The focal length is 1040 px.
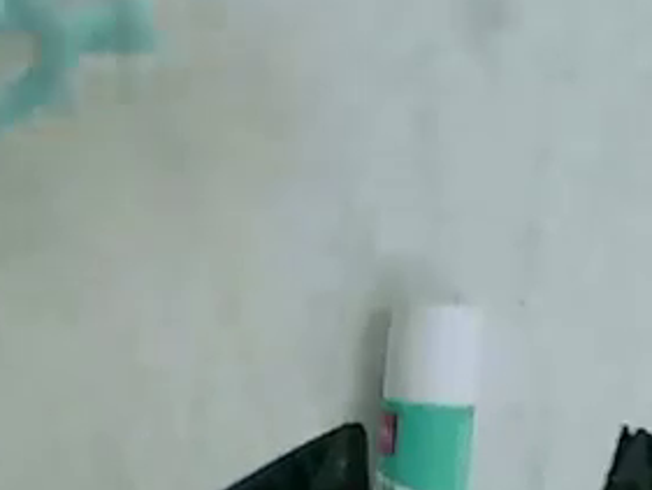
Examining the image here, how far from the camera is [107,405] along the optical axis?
0.779 ft

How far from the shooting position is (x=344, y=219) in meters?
0.237

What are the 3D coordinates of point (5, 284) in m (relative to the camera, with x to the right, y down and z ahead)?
(-0.071, 0.009, 0.241)

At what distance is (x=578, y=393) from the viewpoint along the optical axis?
0.229 metres

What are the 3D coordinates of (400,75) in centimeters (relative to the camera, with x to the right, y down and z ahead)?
(1.7, -3.8, 23.9)

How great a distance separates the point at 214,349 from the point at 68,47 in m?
0.075

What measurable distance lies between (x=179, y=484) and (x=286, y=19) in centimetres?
10.7

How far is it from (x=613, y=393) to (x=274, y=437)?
0.077m

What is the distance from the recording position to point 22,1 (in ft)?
0.804

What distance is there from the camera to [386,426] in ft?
0.741

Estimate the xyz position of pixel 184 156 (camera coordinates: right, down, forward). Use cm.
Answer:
(-3.2, -2.0, 24.1)

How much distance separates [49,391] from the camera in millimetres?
239

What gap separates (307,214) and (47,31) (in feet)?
0.232

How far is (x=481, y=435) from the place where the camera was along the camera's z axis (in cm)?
22.9

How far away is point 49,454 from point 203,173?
7.1 centimetres

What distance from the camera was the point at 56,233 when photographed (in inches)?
9.50

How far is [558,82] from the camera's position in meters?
0.236
